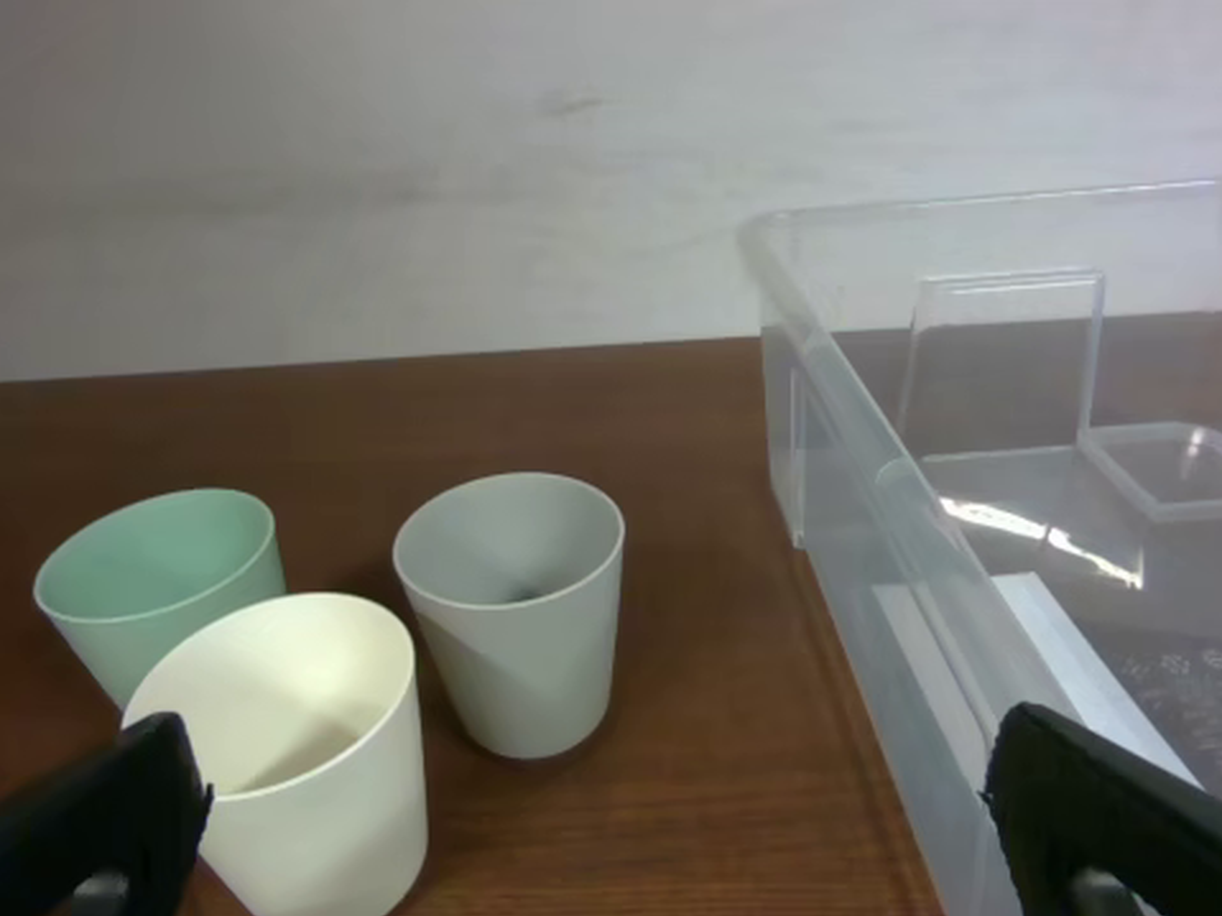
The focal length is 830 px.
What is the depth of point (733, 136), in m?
0.560
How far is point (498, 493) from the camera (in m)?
0.311
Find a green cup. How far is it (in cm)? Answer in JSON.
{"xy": [169, 565], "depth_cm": 32.4}
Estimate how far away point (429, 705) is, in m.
0.330
